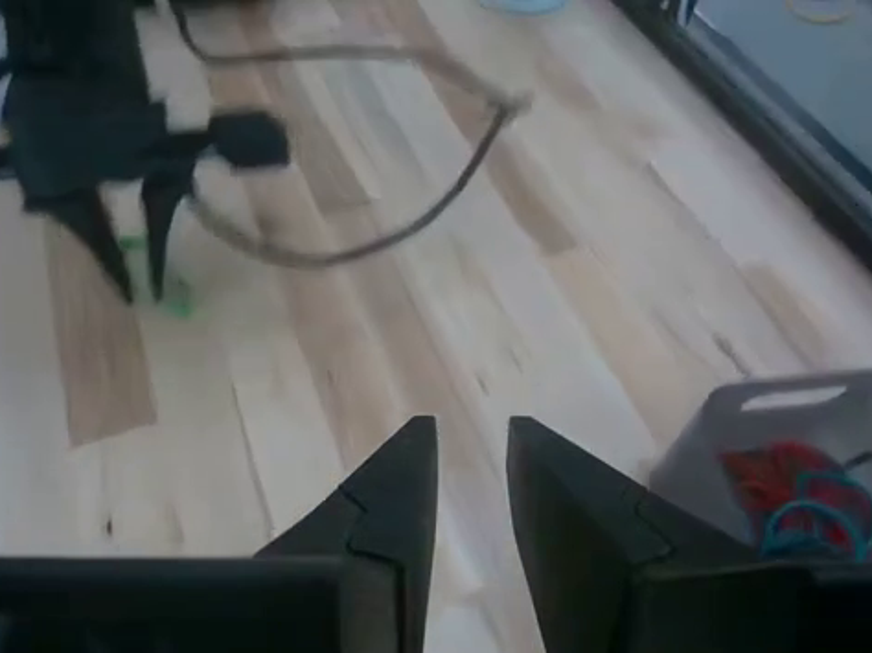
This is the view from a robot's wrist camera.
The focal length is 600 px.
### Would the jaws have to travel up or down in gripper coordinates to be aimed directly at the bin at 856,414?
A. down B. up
A. down

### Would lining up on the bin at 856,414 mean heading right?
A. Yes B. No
A. Yes

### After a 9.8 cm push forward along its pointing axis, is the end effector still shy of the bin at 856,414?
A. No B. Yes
B. Yes

